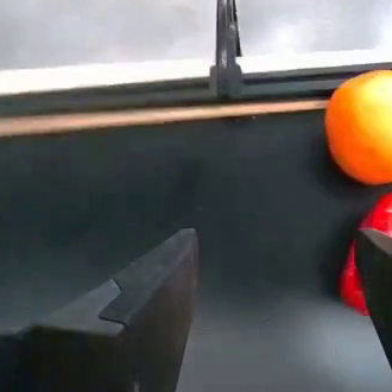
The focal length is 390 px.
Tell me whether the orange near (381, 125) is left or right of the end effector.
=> Right
